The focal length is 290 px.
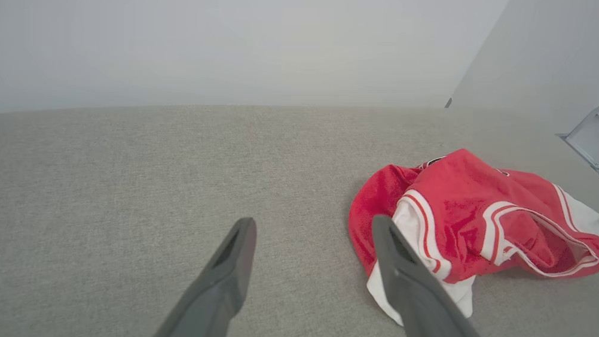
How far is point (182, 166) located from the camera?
33.4 centimetres

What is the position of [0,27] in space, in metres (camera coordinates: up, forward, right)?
(0.180, 0.377, -0.381)

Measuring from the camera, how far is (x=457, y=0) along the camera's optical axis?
56.5cm

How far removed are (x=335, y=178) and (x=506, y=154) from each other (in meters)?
0.339

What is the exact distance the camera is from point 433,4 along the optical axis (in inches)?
21.90

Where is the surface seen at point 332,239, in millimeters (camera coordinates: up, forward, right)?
(-73, 295, 34)

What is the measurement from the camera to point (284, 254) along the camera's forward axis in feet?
0.904

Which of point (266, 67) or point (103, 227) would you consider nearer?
point (103, 227)

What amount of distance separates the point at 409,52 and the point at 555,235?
0.460m

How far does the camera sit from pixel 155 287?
23.9cm

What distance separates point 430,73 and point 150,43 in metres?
0.586

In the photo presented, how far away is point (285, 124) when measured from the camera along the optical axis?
0.424 metres

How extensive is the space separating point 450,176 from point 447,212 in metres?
0.042

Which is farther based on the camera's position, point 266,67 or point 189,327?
point 266,67

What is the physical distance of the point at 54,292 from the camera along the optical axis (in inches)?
8.89

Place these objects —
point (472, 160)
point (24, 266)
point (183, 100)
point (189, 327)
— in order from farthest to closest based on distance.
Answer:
point (183, 100)
point (472, 160)
point (24, 266)
point (189, 327)

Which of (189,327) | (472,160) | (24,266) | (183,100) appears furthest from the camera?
(183,100)

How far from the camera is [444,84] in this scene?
73.3 cm

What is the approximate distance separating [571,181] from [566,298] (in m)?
0.274

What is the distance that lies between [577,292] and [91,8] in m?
0.711

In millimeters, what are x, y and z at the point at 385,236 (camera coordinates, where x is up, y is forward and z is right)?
(-21, 91, 27)

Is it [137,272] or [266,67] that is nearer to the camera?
[137,272]

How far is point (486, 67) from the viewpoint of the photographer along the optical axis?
808 millimetres
